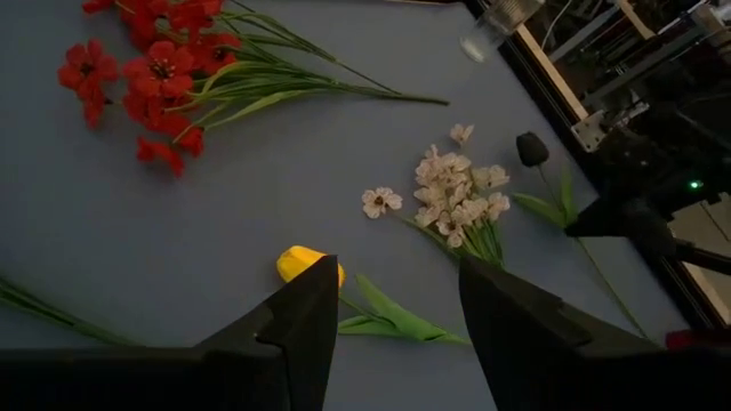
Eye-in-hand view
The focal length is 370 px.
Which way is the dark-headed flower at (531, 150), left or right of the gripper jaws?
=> Right
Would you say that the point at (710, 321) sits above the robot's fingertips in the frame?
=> No
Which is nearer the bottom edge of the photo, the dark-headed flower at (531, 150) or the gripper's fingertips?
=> The gripper's fingertips
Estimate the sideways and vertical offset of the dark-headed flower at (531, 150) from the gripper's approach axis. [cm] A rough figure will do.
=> Right by 19 centimeters, then down by 3 centimeters
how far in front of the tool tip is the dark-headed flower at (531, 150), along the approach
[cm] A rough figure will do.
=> 36 centimeters
